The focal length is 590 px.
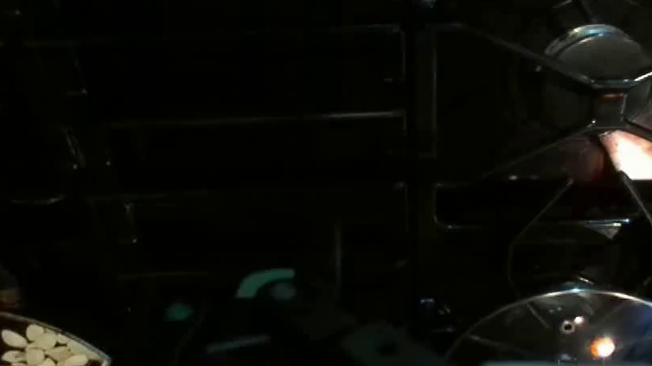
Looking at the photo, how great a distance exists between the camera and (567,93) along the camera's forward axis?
34.4 centimetres

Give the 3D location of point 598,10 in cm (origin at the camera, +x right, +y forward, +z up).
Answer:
(16.6, 34.3, 10.5)

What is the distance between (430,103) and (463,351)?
19.6 cm

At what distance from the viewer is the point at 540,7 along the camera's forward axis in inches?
13.60

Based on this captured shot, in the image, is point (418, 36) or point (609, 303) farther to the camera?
point (609, 303)

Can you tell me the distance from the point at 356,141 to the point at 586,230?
0.580 ft

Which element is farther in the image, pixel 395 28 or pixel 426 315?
pixel 426 315

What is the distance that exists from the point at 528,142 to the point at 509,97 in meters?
0.036

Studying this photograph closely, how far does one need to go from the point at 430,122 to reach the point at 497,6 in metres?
0.082

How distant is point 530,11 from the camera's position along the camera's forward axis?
346mm

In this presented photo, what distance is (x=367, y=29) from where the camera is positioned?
0.346 meters

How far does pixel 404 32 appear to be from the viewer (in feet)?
1.129

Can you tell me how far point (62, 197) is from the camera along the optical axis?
410 millimetres

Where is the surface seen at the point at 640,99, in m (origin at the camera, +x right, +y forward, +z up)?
(0.188, 0.335, 0.050)

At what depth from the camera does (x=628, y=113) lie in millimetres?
336

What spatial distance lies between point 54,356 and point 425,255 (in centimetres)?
27.6

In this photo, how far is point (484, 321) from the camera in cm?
42.1

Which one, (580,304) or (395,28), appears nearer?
(395,28)

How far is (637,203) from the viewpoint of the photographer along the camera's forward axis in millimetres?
385

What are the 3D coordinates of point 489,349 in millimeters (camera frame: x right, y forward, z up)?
(125, 440, -128)

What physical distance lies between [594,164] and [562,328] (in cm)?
12.6
